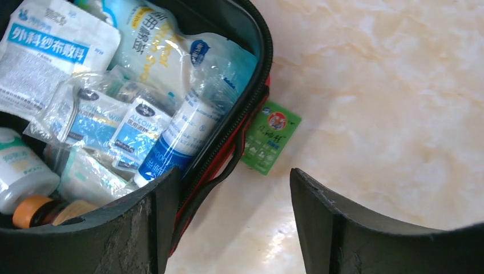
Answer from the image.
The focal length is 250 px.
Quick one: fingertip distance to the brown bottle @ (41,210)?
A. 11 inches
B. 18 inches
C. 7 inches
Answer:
C
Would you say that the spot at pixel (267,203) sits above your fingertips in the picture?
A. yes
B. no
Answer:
B
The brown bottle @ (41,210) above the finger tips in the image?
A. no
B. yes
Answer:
A
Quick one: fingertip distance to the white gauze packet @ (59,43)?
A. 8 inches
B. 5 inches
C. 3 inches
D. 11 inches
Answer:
A
